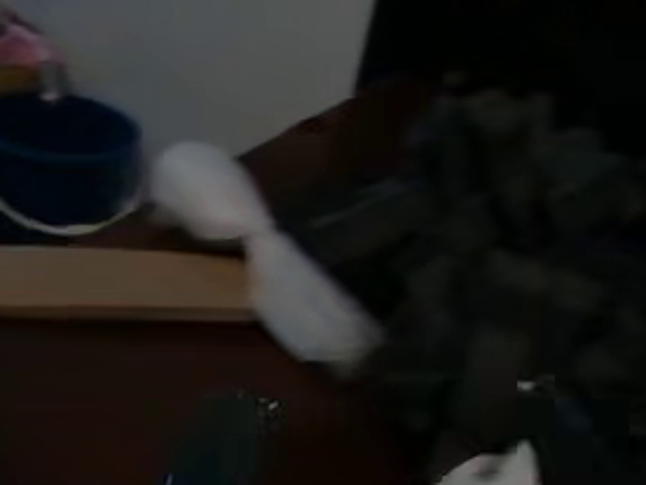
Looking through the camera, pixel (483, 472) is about 30.1 cm away.
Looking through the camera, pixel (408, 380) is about 33.1 cm away.
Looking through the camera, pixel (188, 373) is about 36.1 cm away.
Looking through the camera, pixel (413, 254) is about 39.2 cm away.
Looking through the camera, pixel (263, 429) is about 10.2 cm away.
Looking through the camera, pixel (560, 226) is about 39.4 cm away.
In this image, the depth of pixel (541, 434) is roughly 9.6 cm.
